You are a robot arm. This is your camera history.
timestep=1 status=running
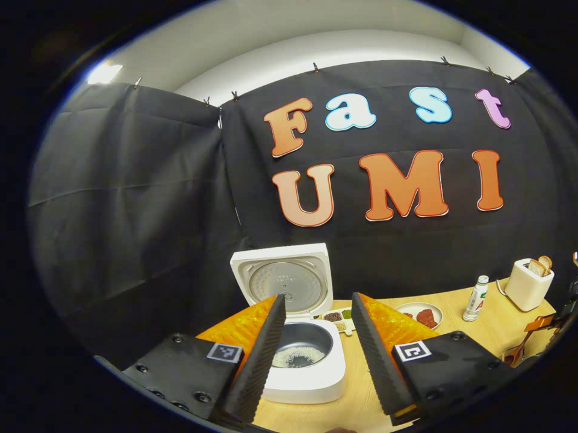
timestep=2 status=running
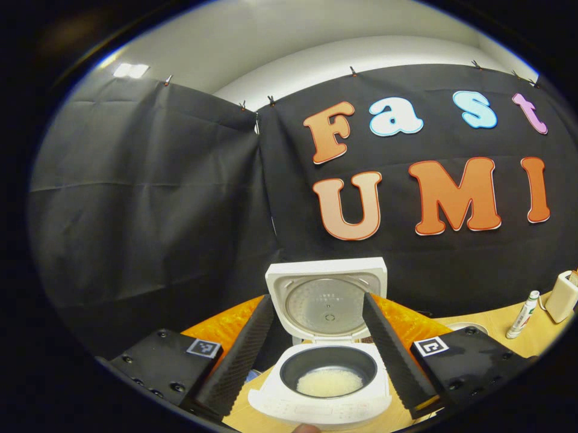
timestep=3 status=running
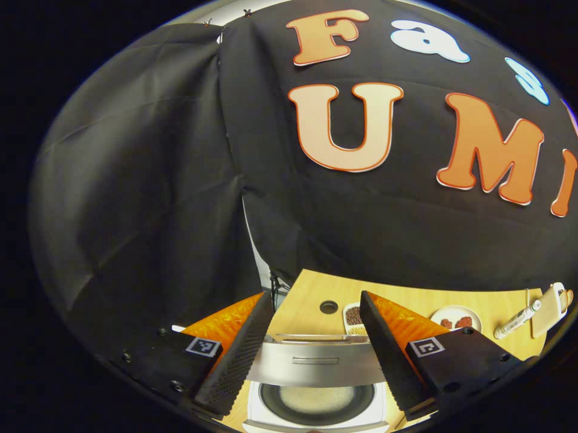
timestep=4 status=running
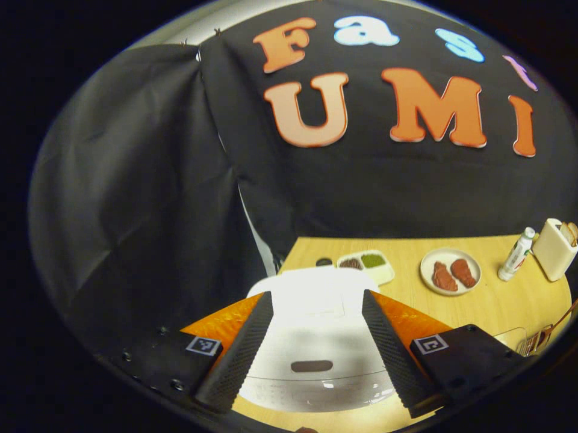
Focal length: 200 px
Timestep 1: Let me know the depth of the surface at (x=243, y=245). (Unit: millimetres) approx. 1140 mm
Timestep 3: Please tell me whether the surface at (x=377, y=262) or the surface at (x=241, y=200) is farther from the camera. the surface at (x=241, y=200)
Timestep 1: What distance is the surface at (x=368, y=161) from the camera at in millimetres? approx. 744 mm
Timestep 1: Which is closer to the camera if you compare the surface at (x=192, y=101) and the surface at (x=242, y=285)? the surface at (x=242, y=285)
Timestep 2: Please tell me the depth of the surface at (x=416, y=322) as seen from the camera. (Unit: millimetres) approx. 79 mm
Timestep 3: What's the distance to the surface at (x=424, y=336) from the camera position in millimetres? approx. 63 mm
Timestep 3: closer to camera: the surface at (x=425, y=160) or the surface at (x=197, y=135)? the surface at (x=425, y=160)
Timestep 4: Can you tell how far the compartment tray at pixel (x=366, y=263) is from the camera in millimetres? approx. 562 mm
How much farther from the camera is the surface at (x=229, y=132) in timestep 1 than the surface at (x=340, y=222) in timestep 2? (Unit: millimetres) 254 mm
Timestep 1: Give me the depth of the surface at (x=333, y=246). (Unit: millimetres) approx. 898 mm
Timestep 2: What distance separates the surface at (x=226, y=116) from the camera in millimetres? approx. 968 mm
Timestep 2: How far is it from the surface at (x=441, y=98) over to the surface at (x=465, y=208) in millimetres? approx. 570 mm
